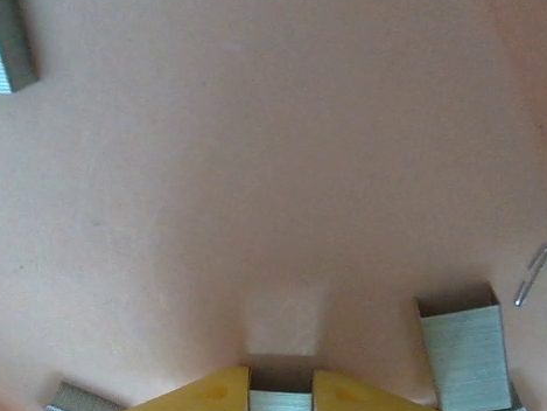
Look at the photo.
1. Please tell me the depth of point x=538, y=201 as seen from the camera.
Roughly 6.8 centimetres from the viewpoint.
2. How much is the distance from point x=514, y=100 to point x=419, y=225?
Estimated: 2.2 centimetres.
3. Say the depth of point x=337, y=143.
6.6 centimetres.
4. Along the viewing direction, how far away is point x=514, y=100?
About 6.1 centimetres from the camera.
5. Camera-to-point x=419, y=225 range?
Roughly 7.2 centimetres.
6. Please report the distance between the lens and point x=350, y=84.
It's roughly 6.2 centimetres from the lens.
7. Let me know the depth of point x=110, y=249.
Depth: 7.9 centimetres.
